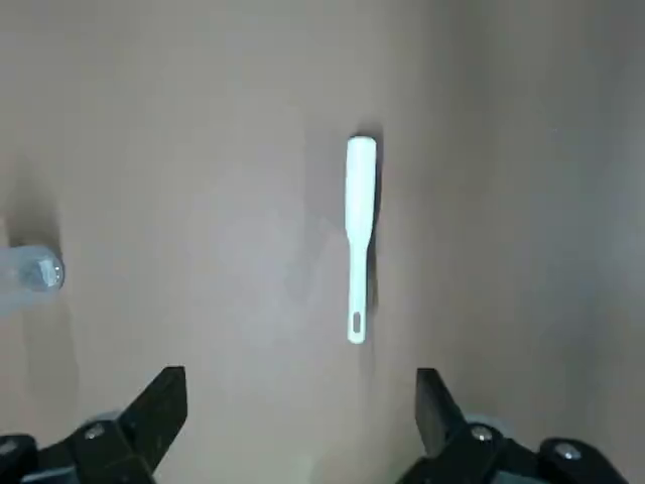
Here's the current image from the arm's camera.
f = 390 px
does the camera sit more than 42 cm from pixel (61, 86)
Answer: yes
